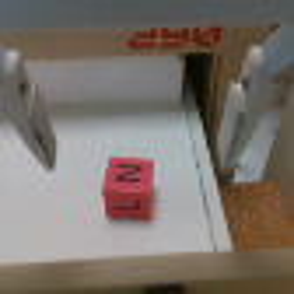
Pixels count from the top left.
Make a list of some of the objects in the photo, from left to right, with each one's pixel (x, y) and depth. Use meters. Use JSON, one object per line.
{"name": "red letter cube", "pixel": [127, 183], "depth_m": 0.280}
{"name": "brown cork board", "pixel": [257, 215], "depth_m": 0.431}

